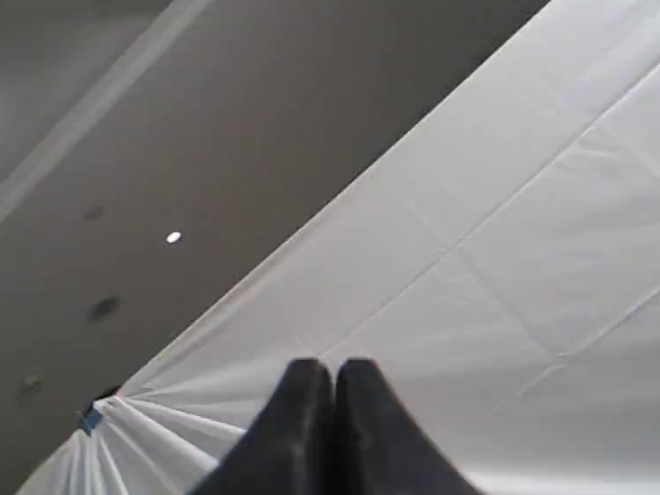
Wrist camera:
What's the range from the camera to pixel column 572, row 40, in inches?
57.3 inches, roughly.
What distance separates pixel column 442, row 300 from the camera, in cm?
149.4 centimetres from the camera.
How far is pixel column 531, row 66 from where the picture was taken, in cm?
150.1 centimetres, roughly.
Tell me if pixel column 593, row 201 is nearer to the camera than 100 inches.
yes
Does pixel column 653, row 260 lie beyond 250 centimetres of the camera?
no
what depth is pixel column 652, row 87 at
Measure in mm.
It's about 1341 millimetres away.
